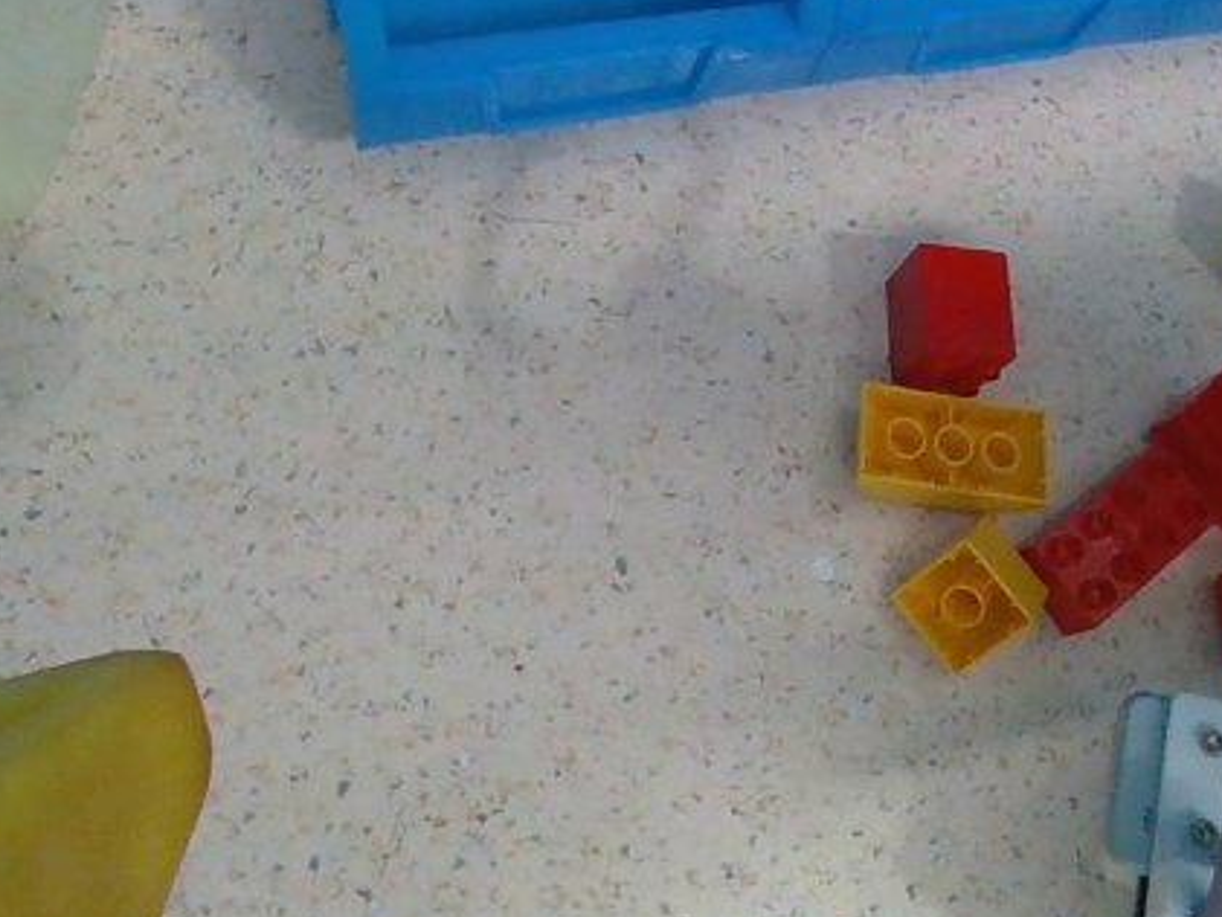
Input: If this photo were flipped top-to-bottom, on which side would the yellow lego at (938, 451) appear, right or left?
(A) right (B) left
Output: (A) right
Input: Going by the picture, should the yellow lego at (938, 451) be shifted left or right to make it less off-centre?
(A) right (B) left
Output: (B) left
